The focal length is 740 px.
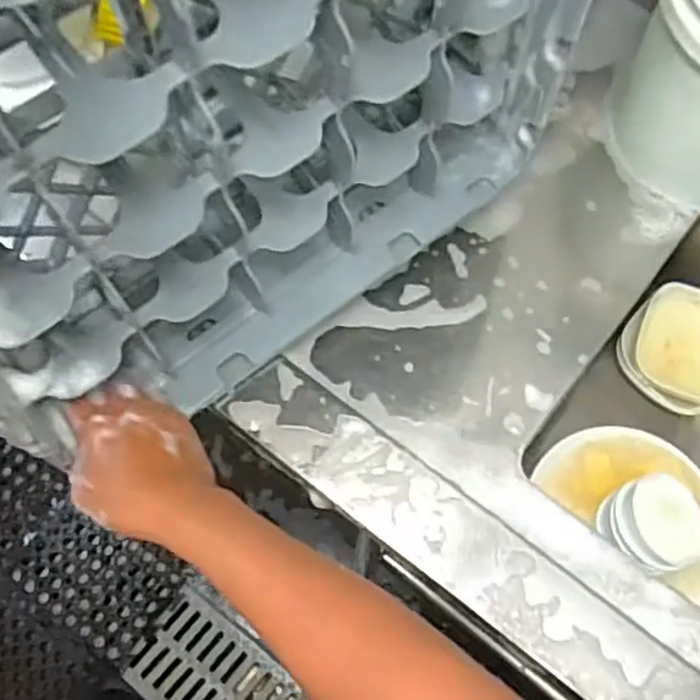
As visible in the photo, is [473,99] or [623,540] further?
[623,540]

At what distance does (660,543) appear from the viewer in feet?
2.715

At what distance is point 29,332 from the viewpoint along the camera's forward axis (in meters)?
0.447

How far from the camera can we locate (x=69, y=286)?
1.481 feet

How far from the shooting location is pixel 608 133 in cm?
80.5

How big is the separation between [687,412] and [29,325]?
2.813ft

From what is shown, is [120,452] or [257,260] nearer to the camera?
[120,452]

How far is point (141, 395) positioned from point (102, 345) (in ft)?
0.182

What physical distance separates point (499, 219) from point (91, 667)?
3.853 feet

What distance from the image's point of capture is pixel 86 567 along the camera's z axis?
150.0 centimetres

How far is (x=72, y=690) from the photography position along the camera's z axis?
1387 mm

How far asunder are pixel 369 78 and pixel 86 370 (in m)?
0.280

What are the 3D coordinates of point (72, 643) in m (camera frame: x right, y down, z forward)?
(-0.536, 0.571, 1.425)

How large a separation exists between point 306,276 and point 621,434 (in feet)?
1.660

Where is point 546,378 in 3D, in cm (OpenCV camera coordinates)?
(18.3, 2.7, 67.6)

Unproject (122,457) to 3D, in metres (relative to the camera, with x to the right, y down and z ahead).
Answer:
(-0.160, 0.077, 0.531)

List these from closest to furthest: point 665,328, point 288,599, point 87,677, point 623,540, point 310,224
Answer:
point 288,599, point 310,224, point 623,540, point 665,328, point 87,677

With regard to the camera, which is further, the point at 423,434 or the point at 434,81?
the point at 423,434

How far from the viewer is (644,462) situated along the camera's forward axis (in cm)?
92.6

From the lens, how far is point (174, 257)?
1.878 feet

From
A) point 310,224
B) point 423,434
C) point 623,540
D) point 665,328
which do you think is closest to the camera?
point 310,224

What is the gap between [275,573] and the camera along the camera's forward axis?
45.0 cm

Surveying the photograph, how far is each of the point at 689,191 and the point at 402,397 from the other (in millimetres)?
383
